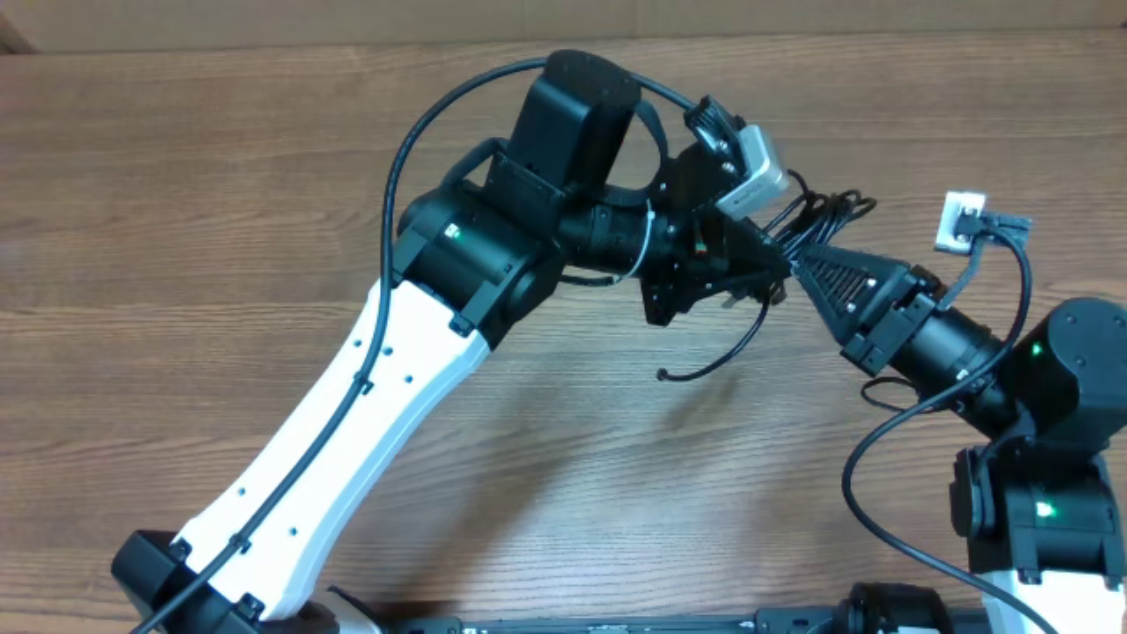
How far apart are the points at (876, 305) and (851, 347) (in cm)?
3.7
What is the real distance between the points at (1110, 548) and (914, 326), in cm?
16.5
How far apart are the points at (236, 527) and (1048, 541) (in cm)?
45.0
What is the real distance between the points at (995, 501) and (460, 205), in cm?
36.5
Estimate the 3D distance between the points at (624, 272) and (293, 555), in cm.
25.8
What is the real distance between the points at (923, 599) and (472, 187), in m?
0.532
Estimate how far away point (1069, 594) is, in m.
0.457
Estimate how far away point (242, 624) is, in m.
0.381
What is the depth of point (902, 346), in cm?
53.7
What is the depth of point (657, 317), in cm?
51.8
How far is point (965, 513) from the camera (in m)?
0.495
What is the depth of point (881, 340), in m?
0.539
